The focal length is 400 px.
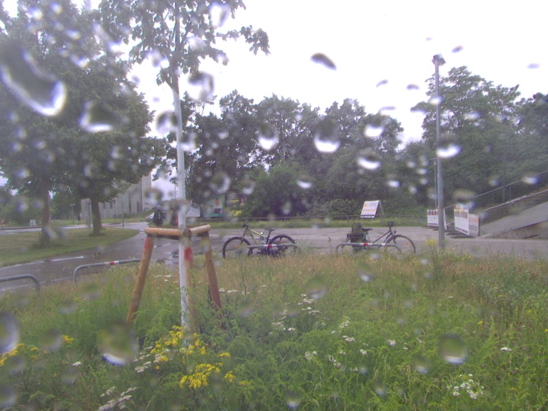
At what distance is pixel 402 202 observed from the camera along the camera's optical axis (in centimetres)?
3881

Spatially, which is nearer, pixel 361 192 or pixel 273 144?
pixel 361 192

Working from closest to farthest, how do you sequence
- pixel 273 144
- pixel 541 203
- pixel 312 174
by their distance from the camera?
pixel 541 203
pixel 312 174
pixel 273 144

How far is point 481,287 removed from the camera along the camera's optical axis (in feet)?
15.7

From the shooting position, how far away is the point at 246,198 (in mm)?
46857

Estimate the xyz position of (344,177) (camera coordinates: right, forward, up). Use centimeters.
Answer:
(785, 4408, 298)

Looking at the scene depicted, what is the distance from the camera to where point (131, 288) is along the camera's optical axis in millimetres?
6167

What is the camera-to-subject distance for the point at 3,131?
1529 centimetres

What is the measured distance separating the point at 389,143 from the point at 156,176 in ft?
90.2

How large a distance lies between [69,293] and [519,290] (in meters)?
6.27

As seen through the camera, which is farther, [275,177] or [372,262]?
[275,177]

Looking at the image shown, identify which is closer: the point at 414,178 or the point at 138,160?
the point at 138,160

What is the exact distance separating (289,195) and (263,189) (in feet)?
9.82

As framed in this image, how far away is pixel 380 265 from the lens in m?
7.87

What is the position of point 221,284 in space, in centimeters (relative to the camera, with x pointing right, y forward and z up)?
(-80, 610, -117)

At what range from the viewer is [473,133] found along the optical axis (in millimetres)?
39551

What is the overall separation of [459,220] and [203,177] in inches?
1400

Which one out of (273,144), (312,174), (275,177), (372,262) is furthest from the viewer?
(273,144)

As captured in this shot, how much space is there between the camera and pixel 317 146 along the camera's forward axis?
5559cm

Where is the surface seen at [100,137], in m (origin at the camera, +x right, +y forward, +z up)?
(-6.94, 16.30, 2.63)

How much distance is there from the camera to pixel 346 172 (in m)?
42.2

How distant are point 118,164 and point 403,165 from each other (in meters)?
28.6

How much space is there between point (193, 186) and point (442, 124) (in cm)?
4286
